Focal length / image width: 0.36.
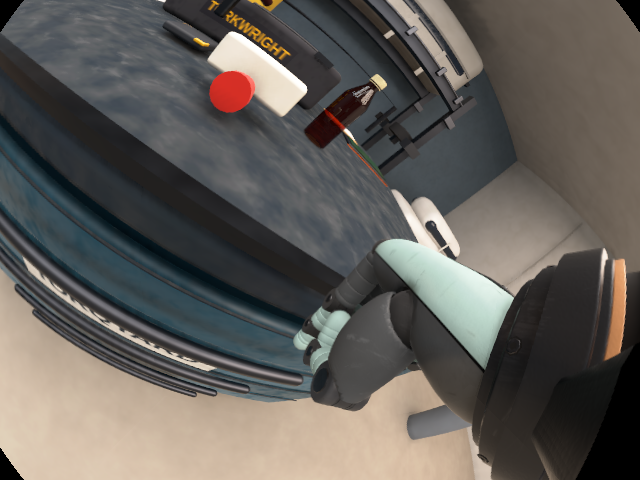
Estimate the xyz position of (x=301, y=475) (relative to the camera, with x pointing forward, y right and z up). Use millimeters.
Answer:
(678, -88, -1121)

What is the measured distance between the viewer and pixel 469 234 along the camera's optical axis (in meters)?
4.109

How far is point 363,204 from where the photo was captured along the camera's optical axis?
0.505 m

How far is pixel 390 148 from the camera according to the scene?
3.744 m

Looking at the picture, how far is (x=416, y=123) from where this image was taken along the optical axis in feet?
11.169

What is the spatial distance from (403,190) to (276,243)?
4.630 metres

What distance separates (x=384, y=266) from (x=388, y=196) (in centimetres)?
88.0

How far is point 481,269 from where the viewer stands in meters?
3.566

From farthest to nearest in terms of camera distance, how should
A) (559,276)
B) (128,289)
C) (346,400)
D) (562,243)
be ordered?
(562,243) > (128,289) > (346,400) > (559,276)

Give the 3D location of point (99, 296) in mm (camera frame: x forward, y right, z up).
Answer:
(147, -218, -56)

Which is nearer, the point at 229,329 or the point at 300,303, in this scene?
the point at 300,303

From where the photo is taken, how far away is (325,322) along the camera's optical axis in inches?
4.99

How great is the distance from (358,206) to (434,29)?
309.7cm

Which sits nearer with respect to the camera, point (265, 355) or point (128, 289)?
point (128, 289)

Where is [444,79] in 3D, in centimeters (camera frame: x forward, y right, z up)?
(183.1, 136.8, 176.4)

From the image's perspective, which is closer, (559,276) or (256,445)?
(559,276)

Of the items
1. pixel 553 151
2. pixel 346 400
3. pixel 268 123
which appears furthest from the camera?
pixel 553 151

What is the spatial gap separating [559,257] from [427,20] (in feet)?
13.499

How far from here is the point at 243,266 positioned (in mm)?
175

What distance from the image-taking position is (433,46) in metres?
1.884

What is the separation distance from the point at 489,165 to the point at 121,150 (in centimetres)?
562.5

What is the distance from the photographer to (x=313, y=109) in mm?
891

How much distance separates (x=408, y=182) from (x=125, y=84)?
463.8cm
